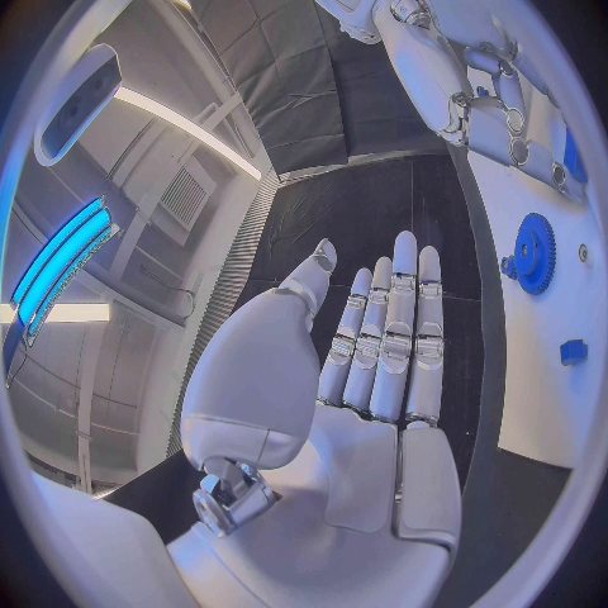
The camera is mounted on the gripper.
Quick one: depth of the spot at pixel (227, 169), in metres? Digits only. 1.89
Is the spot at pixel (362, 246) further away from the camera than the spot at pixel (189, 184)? no
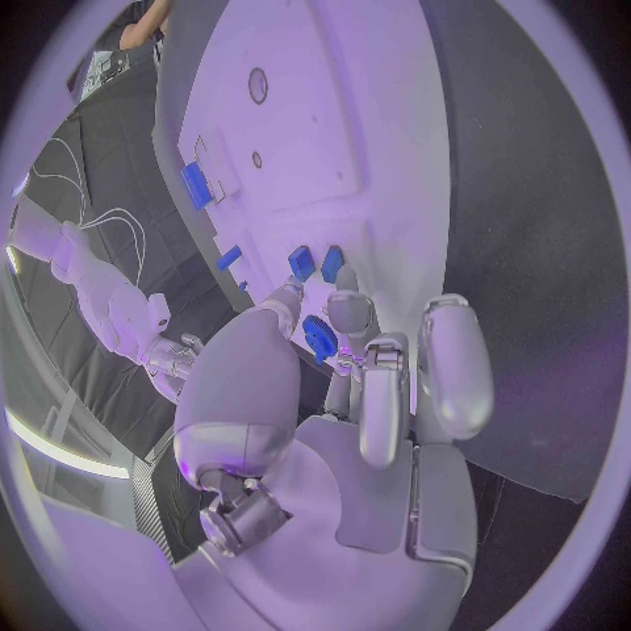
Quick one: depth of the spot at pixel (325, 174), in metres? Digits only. 0.10
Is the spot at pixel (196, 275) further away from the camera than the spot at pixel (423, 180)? yes
